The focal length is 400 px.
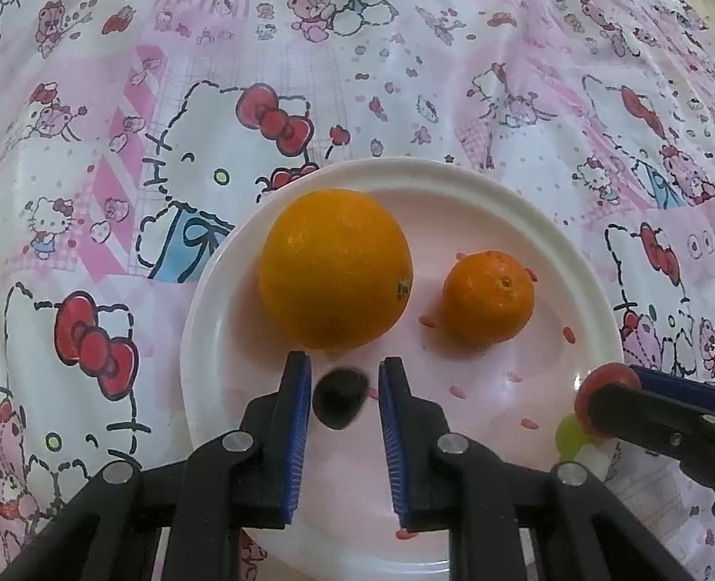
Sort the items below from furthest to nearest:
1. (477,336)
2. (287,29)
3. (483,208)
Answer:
(287,29) > (483,208) > (477,336)

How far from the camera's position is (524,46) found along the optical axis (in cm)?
27.3

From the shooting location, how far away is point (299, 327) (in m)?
0.143

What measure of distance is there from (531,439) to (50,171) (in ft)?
0.909

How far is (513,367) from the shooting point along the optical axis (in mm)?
182

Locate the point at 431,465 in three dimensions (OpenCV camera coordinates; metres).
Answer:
(0.016, 0.037, 0.077)

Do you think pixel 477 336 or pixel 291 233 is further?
pixel 477 336

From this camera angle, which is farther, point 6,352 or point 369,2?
point 369,2

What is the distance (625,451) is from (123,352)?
244 millimetres

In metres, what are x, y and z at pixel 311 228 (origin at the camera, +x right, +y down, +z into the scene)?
(-0.016, -0.022, 0.137)

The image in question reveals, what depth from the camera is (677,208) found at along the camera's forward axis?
0.226 metres

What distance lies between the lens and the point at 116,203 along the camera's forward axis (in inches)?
6.67

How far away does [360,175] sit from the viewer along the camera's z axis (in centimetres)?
18.6

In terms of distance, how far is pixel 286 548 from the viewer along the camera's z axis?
11.6 cm

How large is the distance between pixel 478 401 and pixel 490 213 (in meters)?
0.094

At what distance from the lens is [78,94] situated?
178mm

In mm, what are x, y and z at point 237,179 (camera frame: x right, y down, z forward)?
(-61, -57, 191)

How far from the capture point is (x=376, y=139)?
208 millimetres

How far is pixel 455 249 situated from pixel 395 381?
0.364 ft

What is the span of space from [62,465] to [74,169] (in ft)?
0.483

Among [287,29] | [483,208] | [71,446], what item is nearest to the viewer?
[71,446]

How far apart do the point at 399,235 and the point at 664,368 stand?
0.178m

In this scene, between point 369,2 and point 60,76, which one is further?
point 369,2
